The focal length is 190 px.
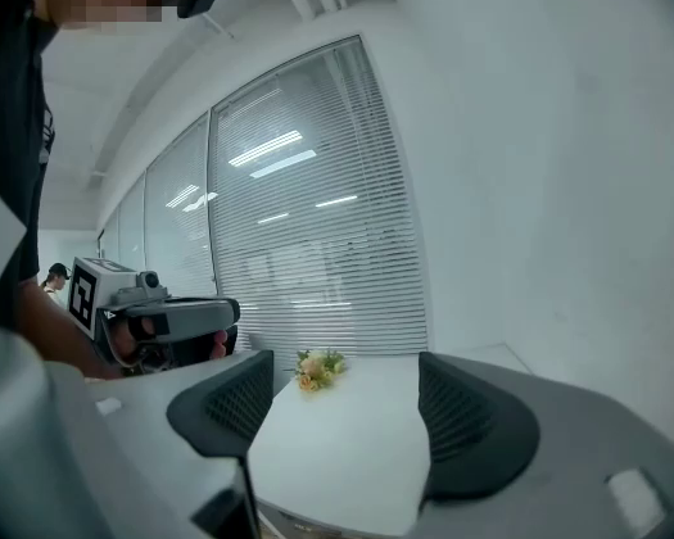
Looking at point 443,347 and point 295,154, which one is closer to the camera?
point 443,347

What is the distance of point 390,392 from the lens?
536 mm

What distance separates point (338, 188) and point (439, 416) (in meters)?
0.849

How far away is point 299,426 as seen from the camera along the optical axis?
447 millimetres

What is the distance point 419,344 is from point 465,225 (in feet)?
1.691

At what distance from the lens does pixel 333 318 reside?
86.4 centimetres

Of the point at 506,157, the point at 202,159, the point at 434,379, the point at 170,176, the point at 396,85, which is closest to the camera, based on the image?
the point at 434,379

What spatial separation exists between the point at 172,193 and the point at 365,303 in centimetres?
170.3

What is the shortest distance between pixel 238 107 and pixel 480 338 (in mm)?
1875

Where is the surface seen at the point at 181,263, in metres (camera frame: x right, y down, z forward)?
(-1.159, -0.027, 1.227)

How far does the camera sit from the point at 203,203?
109.2 cm

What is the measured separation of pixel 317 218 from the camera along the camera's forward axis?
0.846m

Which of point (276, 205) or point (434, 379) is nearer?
point (434, 379)

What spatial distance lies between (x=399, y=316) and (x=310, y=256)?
0.470 m

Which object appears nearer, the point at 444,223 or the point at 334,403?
the point at 334,403

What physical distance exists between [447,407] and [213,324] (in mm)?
181

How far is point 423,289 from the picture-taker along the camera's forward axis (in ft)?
2.396

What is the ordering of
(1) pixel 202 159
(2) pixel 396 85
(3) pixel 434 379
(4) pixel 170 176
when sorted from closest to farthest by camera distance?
(3) pixel 434 379, (2) pixel 396 85, (1) pixel 202 159, (4) pixel 170 176

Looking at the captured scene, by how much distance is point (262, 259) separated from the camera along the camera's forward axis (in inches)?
37.88

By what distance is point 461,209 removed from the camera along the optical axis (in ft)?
2.135

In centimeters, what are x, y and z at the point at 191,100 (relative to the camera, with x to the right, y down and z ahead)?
(-132.0, -148.3, 112.5)

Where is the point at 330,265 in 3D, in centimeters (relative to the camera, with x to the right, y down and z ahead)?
(-2.8, -1.9, 84.5)

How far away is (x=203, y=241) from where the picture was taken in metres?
1.109
